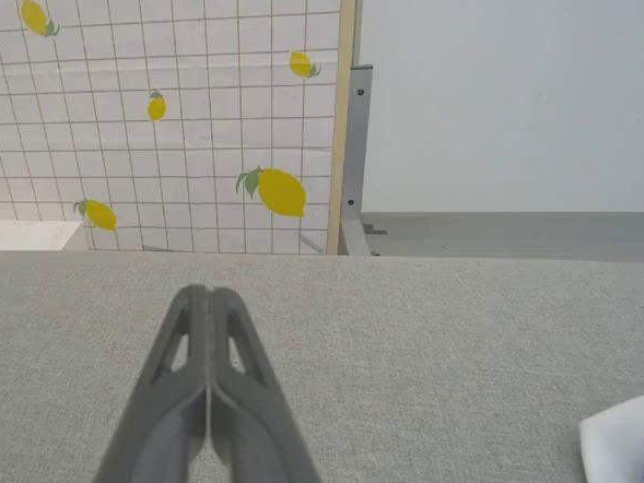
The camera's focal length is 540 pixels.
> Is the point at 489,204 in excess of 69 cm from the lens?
yep
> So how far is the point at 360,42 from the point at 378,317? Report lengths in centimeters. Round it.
76 cm
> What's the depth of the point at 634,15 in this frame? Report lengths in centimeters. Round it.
104 cm
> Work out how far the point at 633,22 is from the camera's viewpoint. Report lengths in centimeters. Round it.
104 cm
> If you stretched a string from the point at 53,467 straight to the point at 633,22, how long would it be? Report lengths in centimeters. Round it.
113 cm
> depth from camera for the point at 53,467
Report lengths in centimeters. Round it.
24 cm
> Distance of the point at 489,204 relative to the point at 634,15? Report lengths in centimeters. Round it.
39 cm
